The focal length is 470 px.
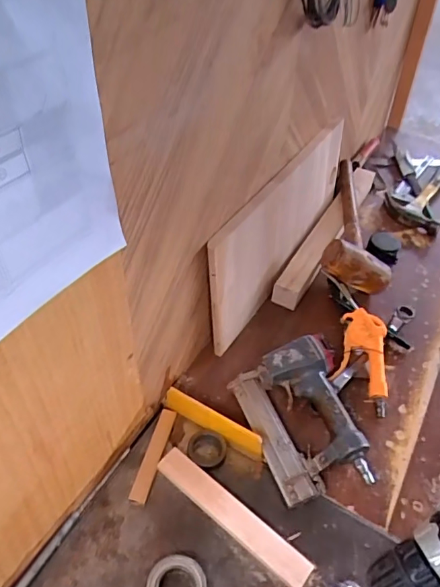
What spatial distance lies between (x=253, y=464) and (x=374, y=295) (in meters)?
0.37

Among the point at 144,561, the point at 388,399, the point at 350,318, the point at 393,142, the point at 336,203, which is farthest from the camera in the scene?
the point at 393,142

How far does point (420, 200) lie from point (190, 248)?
693mm

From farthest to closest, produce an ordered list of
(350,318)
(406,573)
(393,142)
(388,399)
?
(393,142), (350,318), (388,399), (406,573)

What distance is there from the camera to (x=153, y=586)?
0.47 m

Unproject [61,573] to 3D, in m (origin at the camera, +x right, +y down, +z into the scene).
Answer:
(-0.161, 0.285, 0.479)

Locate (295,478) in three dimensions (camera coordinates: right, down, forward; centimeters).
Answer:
(8.8, 21.4, 54.6)

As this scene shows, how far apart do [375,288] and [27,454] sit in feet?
1.92

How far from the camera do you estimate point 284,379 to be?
63.6 centimetres

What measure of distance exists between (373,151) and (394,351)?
65.5cm

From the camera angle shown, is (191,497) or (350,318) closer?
(191,497)

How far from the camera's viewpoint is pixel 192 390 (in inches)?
25.20

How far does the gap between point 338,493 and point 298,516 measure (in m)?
0.06

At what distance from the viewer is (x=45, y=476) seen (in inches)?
17.35

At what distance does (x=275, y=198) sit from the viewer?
0.71 m

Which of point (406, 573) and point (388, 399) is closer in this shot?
point (406, 573)

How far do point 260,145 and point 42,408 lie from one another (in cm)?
42.5

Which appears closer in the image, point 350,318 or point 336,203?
point 350,318

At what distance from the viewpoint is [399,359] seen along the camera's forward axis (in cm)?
71.2

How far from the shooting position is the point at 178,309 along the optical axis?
0.59 meters

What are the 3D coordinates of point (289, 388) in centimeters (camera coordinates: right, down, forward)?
(9.3, 12.6, 62.6)

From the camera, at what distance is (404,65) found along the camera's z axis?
1354 millimetres

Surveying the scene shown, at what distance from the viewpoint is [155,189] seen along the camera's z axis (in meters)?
0.41
